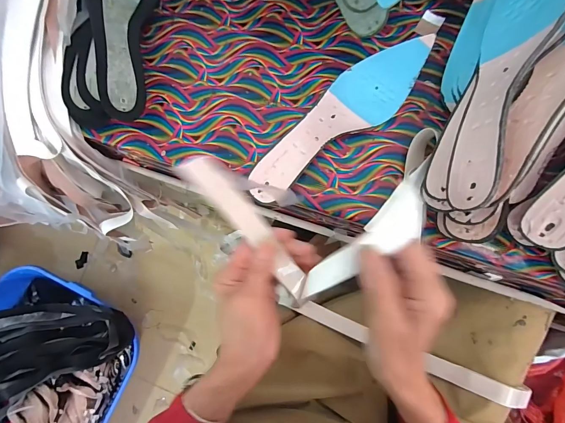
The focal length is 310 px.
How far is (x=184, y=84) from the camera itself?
1.338 ft

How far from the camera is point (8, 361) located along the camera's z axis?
0.811 meters

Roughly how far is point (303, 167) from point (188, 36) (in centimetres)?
24.1

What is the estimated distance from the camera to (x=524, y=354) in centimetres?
39.1

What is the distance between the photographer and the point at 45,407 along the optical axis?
780 millimetres

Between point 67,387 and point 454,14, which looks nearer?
point 454,14

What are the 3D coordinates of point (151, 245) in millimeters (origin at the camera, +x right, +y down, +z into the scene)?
(-467, 123, 1083)

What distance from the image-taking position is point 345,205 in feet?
1.160

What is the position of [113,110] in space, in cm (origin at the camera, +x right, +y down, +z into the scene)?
(-19.8, -11.7, 36.6)

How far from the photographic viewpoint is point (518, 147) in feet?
0.874

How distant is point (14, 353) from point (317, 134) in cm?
103.0

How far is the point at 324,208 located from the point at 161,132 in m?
0.224

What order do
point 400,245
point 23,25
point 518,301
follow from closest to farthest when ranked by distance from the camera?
point 400,245
point 23,25
point 518,301

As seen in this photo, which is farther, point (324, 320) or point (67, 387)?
point (67, 387)

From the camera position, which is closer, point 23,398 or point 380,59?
point 380,59

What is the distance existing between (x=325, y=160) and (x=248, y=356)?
0.752 ft

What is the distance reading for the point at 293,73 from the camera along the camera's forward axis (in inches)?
15.72

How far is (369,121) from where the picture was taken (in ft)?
1.200

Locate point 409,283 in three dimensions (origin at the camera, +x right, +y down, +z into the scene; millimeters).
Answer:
(96, 55, 235)

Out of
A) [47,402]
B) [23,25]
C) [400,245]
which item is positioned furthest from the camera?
[47,402]

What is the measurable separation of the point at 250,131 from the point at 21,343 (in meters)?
0.944

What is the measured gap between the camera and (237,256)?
11.51 inches

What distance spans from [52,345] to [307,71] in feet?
3.203
